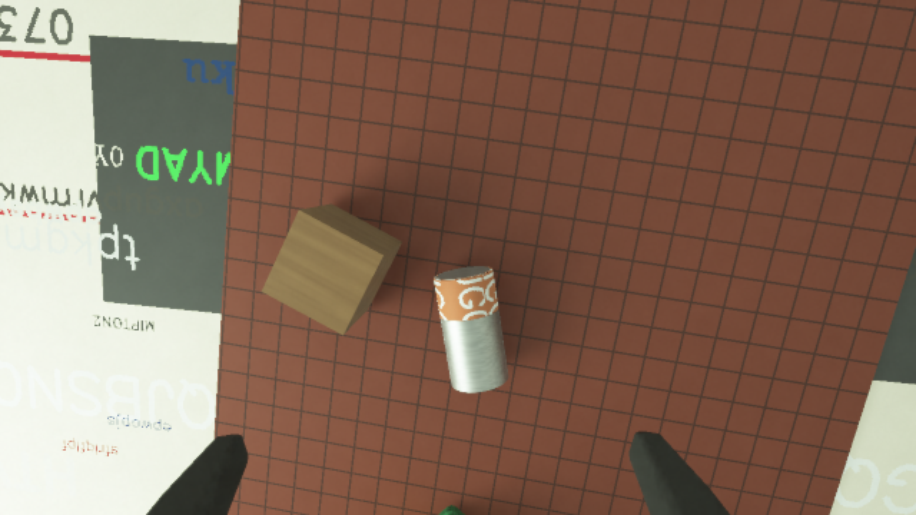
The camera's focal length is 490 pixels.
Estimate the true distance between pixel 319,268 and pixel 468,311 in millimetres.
About 62 mm.

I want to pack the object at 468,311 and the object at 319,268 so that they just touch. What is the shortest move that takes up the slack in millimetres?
About 21 mm.

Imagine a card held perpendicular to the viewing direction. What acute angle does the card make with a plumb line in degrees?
About 79 degrees.

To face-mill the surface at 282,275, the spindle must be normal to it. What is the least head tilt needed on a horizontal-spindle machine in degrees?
About 90 degrees.

